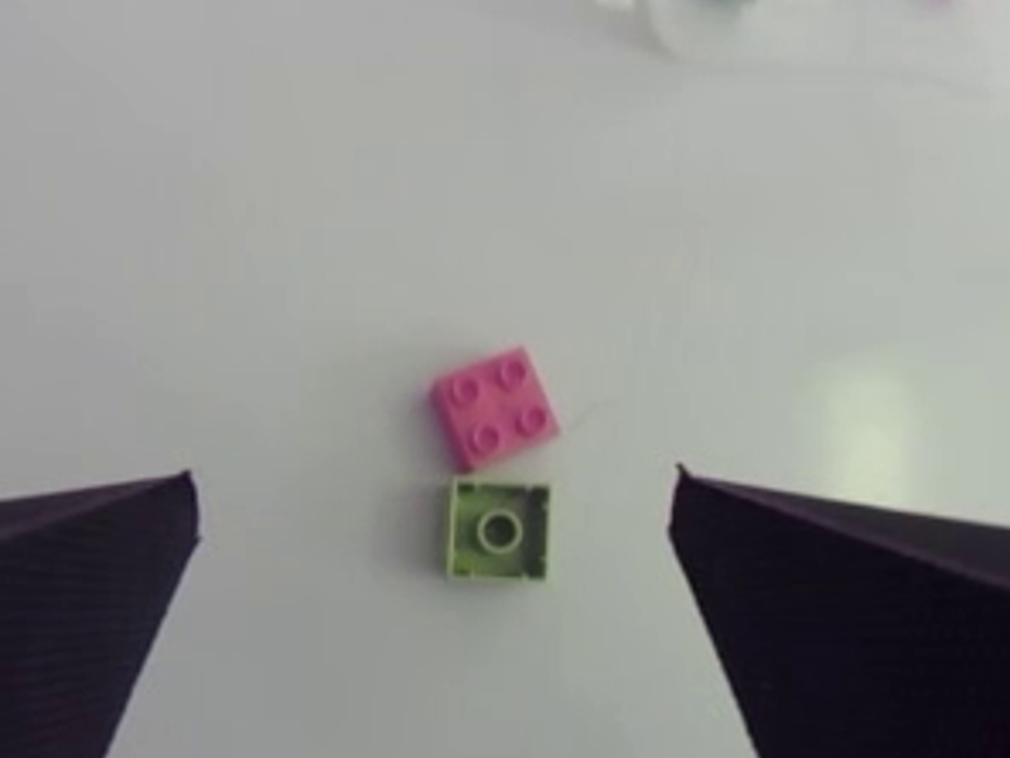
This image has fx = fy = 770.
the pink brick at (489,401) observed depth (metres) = 0.242
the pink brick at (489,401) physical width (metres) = 0.033
